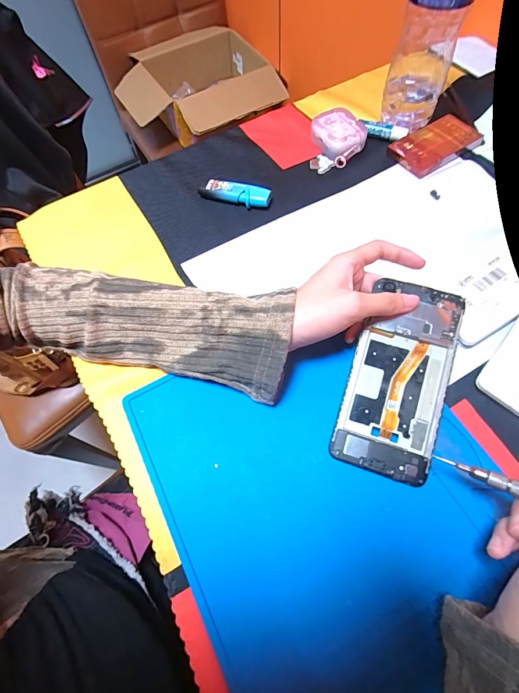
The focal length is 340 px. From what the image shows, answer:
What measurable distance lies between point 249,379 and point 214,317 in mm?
55

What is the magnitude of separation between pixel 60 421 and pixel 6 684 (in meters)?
0.428

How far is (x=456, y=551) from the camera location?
0.225 m

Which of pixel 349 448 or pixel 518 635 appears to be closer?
pixel 518 635

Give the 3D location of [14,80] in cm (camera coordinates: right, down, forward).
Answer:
(-43.4, -47.2, 59.6)

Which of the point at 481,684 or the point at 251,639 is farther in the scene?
the point at 251,639

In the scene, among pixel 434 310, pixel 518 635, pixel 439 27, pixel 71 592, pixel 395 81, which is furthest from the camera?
pixel 395 81

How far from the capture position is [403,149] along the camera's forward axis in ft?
1.325

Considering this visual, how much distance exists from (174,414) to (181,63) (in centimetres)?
110.9

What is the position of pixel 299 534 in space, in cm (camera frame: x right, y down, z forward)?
(2.8, 13.2, 23.7)

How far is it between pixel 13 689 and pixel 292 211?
1.571 ft

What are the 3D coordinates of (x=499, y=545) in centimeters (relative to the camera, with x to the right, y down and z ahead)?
(13.9, 11.6, 19.5)

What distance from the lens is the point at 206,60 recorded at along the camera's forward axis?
3.218 feet

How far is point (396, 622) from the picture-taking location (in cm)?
21.1

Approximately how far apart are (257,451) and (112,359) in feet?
0.482

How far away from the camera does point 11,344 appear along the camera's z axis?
0.957 feet

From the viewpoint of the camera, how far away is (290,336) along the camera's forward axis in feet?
0.808

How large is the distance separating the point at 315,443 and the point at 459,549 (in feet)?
0.376

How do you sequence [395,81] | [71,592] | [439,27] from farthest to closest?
[395,81], [439,27], [71,592]

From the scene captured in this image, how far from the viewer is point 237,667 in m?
0.204

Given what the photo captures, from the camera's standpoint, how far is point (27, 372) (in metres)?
0.561

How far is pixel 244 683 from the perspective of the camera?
7.93 inches
